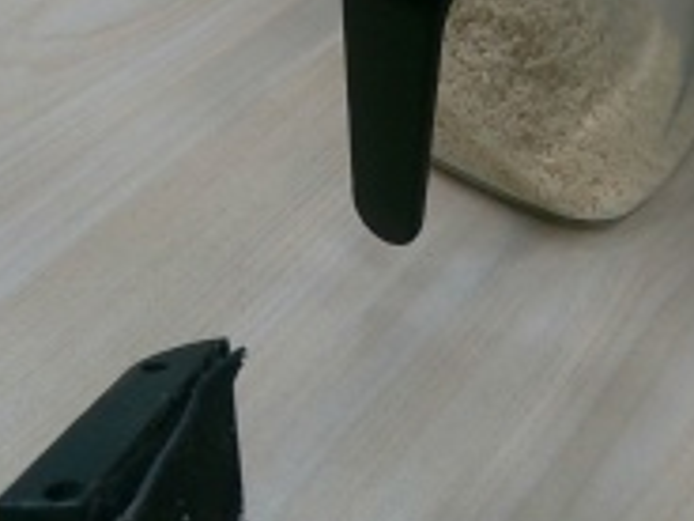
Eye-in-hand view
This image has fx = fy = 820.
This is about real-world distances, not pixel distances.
Input: What's the spatial distance between the spot at pixel (133, 311) and the spot at pixel (526, 115)? Round it.
Output: 9 cm
Input: How far from the camera would you say the container at (578, 84) is? Round it.
Output: 16 cm
Input: Between the spot at pixel (526, 115) and the spot at pixel (684, 9), what's closest to the camera?
Output: the spot at pixel (684, 9)
Input: Let me know the depth of the spot at pixel (111, 186). Round it.
Output: 21 cm
Input: Distance of the spot at pixel (511, 383) from the lens? Round it.
Output: 16 cm
Input: distance from camera to the spot at pixel (541, 386)? Round it.
Output: 16 cm
